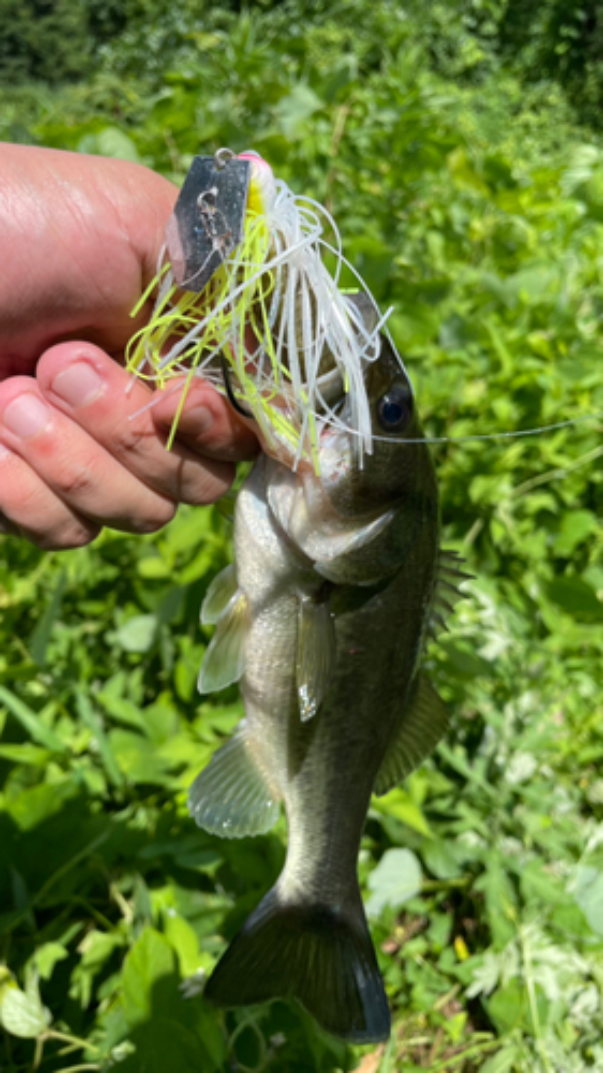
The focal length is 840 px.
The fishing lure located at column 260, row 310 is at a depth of 25.1 cm.
